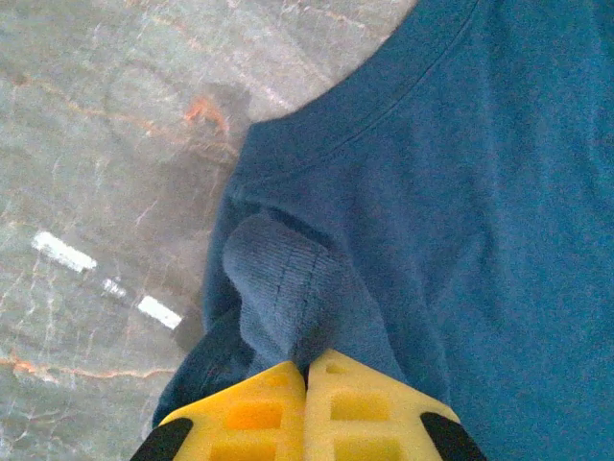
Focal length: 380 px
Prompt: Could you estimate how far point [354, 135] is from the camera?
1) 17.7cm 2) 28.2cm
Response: 1

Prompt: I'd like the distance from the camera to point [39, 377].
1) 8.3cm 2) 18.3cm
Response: 2

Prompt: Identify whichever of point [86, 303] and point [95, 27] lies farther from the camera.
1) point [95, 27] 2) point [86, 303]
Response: 2

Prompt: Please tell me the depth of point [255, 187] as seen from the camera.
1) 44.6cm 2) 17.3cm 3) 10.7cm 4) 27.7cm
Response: 2

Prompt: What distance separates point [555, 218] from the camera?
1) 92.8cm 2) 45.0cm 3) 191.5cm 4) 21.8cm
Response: 4

